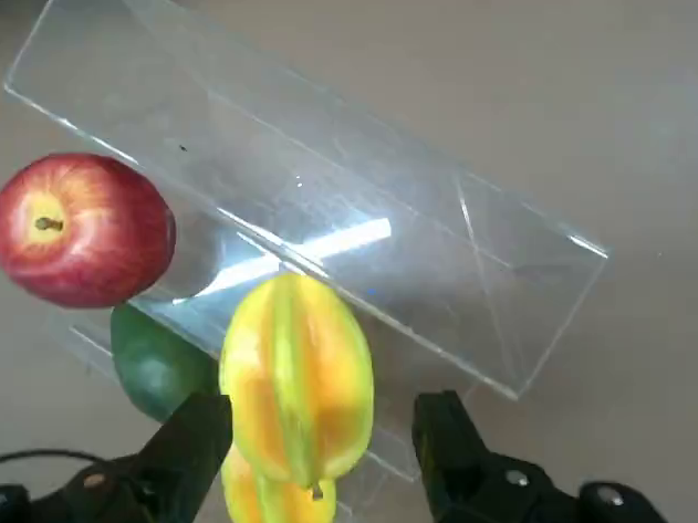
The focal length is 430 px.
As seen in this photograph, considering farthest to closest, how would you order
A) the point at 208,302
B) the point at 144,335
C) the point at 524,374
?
1. the point at 208,302
2. the point at 524,374
3. the point at 144,335

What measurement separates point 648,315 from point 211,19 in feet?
1.383

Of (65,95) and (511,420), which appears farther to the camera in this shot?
(65,95)

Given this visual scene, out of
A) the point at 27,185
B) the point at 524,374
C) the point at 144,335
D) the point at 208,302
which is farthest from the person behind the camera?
the point at 208,302

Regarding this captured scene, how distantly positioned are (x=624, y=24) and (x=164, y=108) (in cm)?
37.1

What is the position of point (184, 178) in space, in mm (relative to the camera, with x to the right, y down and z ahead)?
(-137, -69, 356)

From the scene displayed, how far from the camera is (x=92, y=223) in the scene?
0.627 feet

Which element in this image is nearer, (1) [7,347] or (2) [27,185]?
(2) [27,185]

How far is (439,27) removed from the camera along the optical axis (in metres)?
0.339

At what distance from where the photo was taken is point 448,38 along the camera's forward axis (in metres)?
0.338

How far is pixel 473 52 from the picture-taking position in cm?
33.6

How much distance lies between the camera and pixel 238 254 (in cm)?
35.0

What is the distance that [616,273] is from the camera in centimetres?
32.4

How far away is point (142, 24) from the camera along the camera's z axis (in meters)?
0.362

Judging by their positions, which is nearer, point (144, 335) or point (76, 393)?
point (144, 335)

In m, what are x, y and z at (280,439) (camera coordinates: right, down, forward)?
(-0.031, 0.081, 0.193)

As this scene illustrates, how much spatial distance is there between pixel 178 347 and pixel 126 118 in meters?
0.211

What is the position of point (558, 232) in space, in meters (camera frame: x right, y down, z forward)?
(0.162, -0.022, 0.328)

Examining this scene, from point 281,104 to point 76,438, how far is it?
1.085 ft

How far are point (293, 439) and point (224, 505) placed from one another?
0.713ft

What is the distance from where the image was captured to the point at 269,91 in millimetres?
351

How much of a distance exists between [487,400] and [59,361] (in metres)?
0.359

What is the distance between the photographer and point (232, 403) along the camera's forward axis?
199mm
